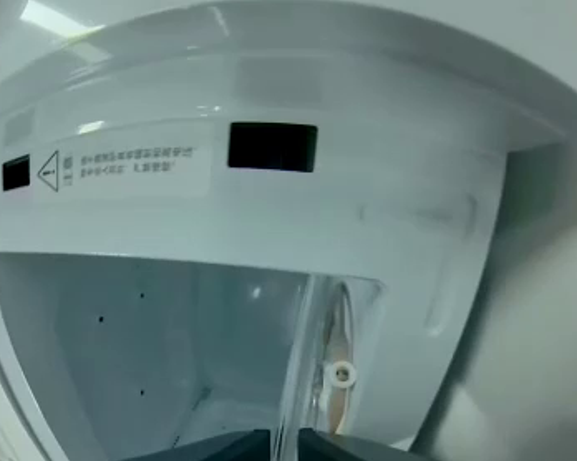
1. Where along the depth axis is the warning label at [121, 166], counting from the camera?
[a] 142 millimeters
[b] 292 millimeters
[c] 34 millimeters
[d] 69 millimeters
d
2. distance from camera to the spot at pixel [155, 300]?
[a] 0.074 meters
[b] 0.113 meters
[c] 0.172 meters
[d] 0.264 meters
d
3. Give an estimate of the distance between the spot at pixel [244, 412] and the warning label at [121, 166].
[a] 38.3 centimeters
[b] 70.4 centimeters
a
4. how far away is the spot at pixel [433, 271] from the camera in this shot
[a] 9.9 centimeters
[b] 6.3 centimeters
b
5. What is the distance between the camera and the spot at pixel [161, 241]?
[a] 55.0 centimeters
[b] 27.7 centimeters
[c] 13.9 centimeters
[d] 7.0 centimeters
d
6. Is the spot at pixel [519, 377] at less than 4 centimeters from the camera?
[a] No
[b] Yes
a
